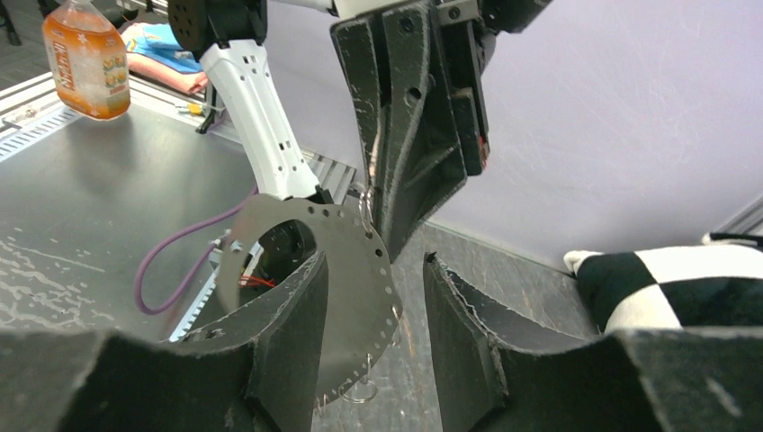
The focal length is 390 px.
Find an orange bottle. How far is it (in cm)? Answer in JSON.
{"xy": [85, 49], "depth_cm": 57.3}
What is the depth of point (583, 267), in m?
0.743
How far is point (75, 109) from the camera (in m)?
0.644
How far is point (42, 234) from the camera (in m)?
0.484
